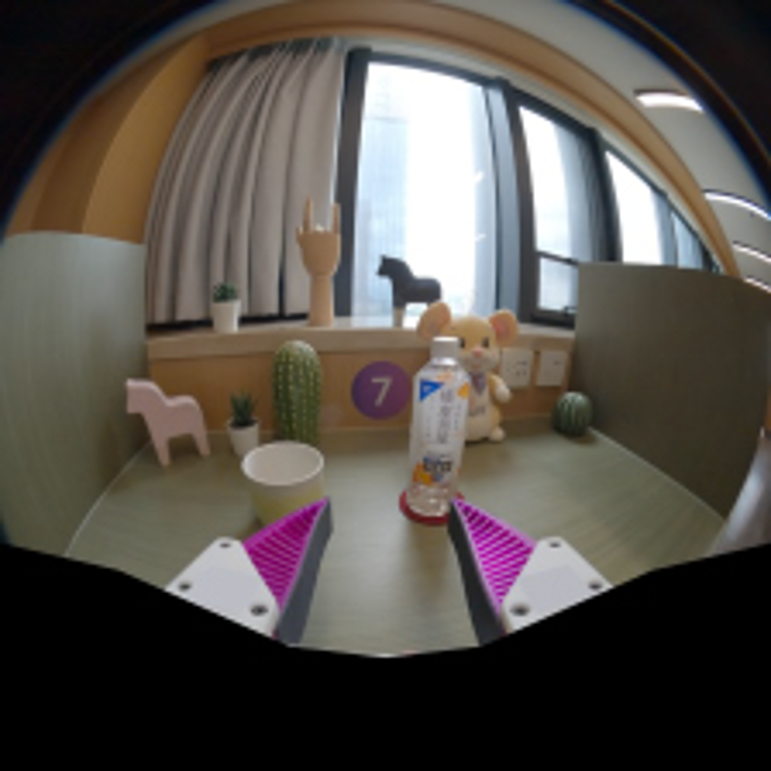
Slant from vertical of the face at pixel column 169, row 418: 0°
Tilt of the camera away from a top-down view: 74°
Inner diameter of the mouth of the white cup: 86 mm
